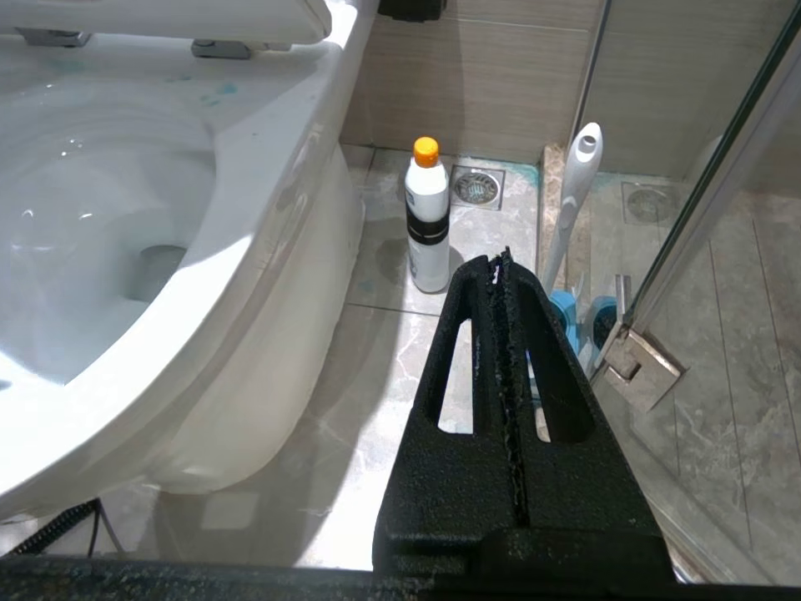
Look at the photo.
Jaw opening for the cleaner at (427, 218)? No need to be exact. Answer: 6 cm.
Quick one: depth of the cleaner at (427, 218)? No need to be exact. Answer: 75 cm.
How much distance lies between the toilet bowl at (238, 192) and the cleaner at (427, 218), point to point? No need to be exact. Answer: 32 cm.
